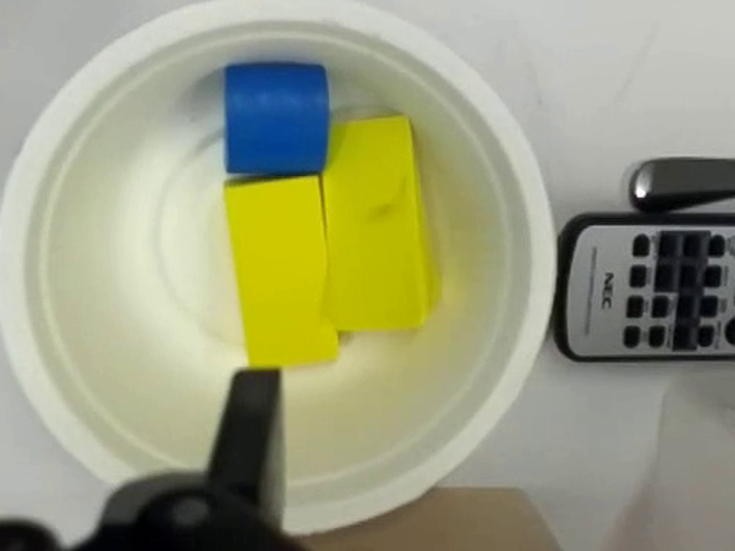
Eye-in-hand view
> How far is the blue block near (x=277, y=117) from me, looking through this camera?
~0.308 meters
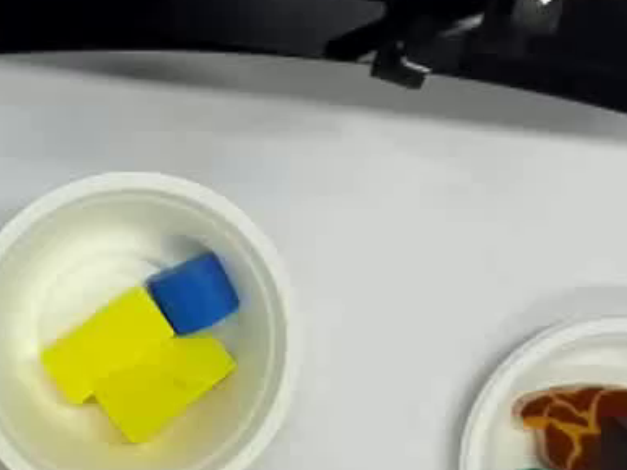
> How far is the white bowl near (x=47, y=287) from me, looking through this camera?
~0.566 meters
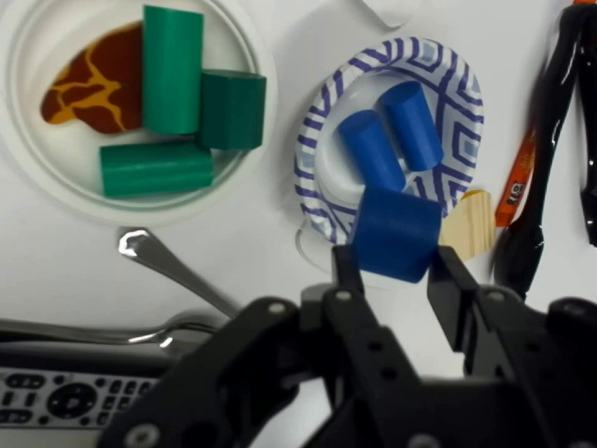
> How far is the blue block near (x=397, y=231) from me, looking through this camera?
~0.165 meters
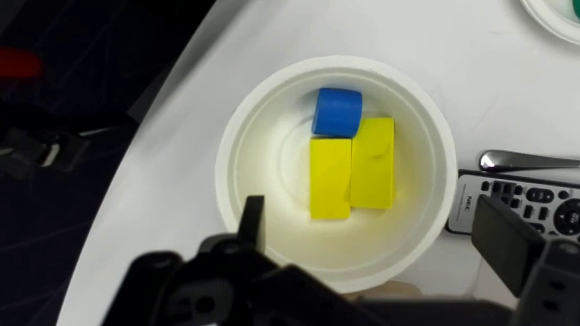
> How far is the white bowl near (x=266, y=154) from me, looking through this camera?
~0.291 meters
